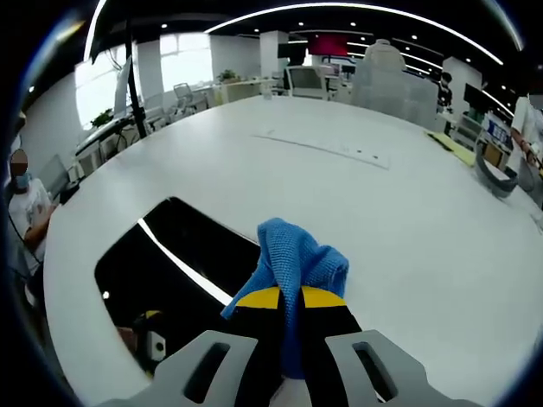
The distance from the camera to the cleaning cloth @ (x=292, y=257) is 11.3 cm.
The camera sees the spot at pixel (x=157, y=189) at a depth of 25.1 cm.
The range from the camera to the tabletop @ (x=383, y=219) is 18.0 cm.
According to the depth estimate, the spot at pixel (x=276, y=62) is 434.9 cm from the camera.
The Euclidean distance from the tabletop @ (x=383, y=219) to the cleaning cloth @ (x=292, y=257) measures 13.4 cm.
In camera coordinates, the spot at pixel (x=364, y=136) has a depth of 38.5 cm.
